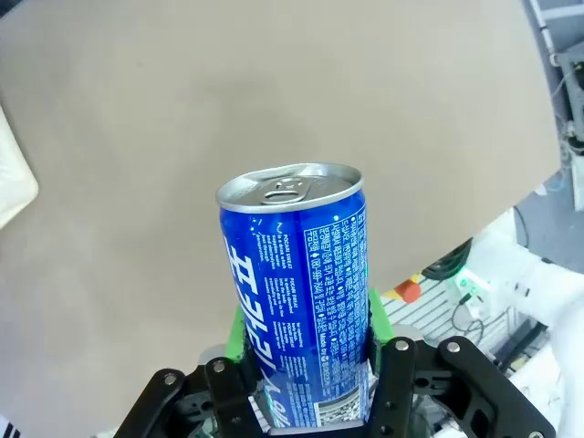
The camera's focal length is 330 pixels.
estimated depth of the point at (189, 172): 35.9 cm
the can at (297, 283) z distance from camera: 10.4 cm
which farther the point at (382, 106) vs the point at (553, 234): the point at (553, 234)
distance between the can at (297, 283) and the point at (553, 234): 260.5 cm
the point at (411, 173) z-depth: 42.9 cm
